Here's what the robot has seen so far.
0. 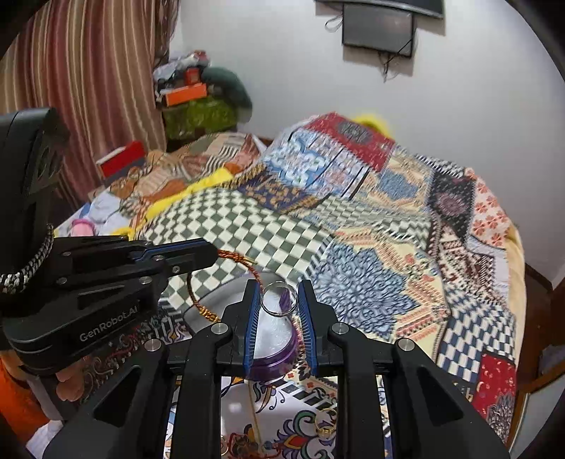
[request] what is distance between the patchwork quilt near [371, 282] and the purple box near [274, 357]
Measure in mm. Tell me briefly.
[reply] Best guess: 148 mm.
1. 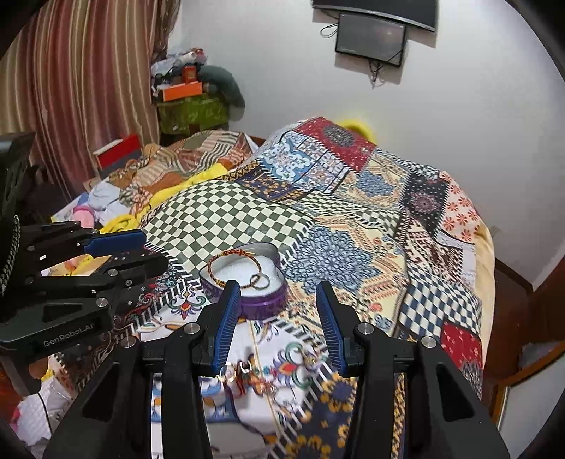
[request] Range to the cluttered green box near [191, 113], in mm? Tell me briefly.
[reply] Approximately 1285 mm.
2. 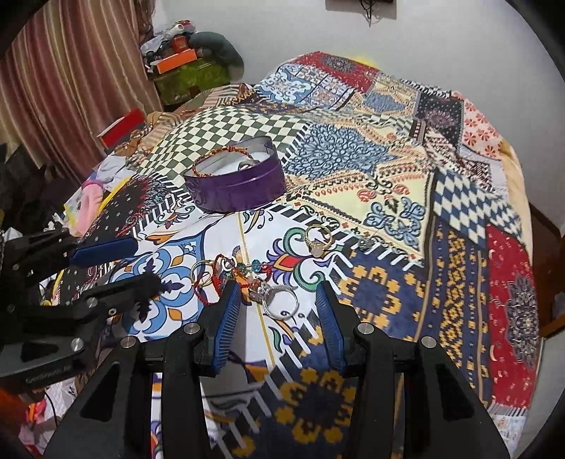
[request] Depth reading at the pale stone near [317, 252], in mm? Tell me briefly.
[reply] Around 143 mm.
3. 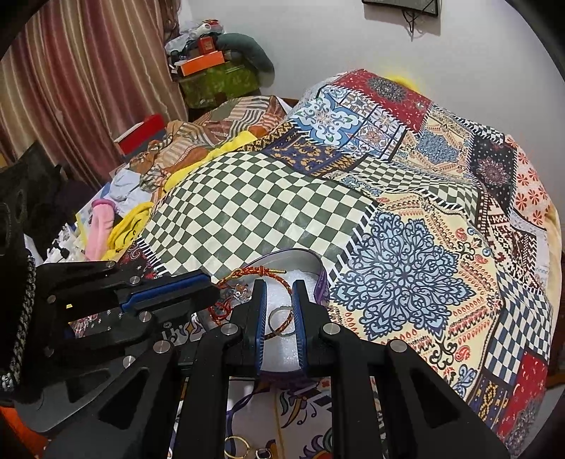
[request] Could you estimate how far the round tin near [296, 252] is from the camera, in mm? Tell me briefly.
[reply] The depth is 172 mm.
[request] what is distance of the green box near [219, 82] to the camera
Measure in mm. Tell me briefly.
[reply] Around 1151 mm.
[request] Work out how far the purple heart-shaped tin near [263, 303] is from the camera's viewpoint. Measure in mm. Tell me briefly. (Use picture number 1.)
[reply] I'd estimate 203 mm.
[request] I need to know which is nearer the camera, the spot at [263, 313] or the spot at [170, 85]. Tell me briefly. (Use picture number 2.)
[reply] It's the spot at [263, 313].
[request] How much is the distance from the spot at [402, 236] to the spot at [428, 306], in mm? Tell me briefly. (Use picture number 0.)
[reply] Around 130 mm, point to point.
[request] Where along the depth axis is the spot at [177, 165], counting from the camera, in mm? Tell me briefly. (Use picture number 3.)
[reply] 664 mm from the camera.
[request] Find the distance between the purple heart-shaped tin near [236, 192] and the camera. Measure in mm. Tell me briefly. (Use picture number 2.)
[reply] Roughly 168 mm.
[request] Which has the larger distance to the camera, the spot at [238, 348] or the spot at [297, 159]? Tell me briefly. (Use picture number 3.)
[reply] The spot at [297, 159] is farther.
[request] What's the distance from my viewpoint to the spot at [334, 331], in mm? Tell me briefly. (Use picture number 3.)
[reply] Estimated at 76 mm.
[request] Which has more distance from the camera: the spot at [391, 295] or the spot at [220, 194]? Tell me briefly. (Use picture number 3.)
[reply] The spot at [220, 194], I'd say.
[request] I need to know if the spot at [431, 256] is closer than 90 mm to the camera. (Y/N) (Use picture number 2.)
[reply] N.
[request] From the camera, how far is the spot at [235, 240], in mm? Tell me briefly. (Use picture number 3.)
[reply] It's 221 mm away.
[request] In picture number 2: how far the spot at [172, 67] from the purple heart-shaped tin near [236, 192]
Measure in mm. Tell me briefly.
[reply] Roughly 1539 mm.
